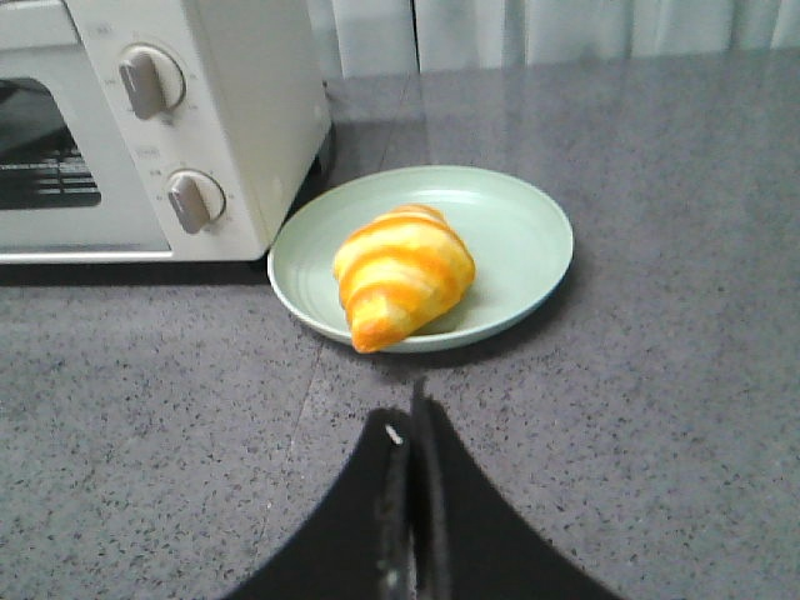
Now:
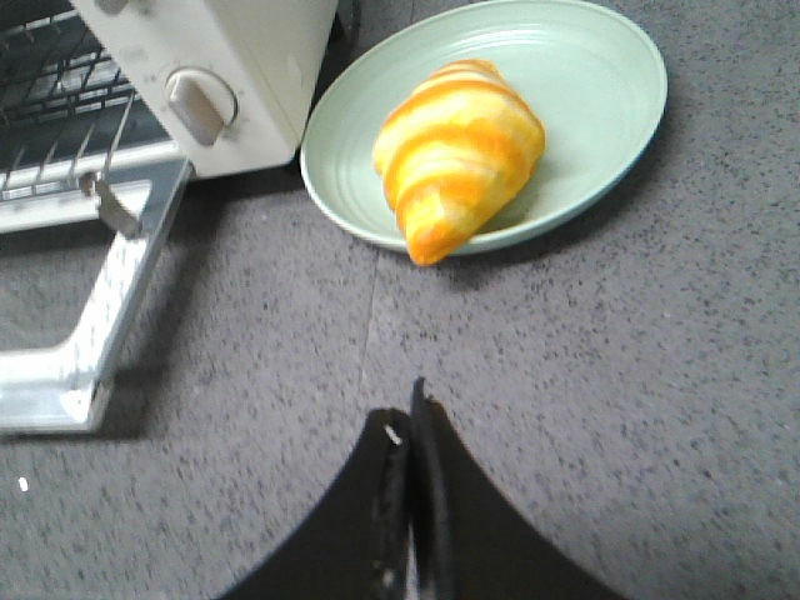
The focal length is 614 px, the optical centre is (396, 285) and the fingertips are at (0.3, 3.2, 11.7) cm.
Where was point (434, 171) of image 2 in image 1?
[384, 279]
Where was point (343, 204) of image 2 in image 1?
[298, 300]
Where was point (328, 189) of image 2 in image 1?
[288, 285]
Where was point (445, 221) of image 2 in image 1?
[387, 319]
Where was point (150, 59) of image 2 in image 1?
[160, 158]
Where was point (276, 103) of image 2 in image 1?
[258, 210]
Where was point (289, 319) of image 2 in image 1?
[231, 389]
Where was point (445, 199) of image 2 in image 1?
[390, 302]
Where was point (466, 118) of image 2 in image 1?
[415, 244]
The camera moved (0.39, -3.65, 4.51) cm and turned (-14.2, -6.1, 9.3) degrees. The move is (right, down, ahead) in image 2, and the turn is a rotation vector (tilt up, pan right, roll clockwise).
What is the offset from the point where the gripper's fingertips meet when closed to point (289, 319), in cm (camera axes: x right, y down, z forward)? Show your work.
Match in image 1: (231, 389)
Lens distortion: small
Without the rotation = (231, 389) rotated by (14.2, 6.1, -9.3) degrees = (307, 255)
Parallax in y = 255 - 319 = -64 px
Pixels from centre = 255 - 285 = -30 px
Depth = (focal length · move down - pixels from centre · move ahead) / parallax = (614 · (-3.65) - (-30) · 4.51) / (-64) = (-2241.1 - (-135.3)) / (-64) = -2105.8 / (-64) = 32.9 cm
Right of the camera = (x - centre x) · depth / focal length = (289 - 396) · 32.9 / 614 = -5.7 cm
Down from the camera = (y - centre y) · depth / focal length = (319 - 285) · 32.9 / 614 = 1.8 cm
Offset = (right, down, depth) - fingertips = (-5.7, 1.8, 32.9) - (0.3, 3.2, 11.7) = (-6.0, -1.4, 21.2) cm
Would the fingertips close on that exact spot? no
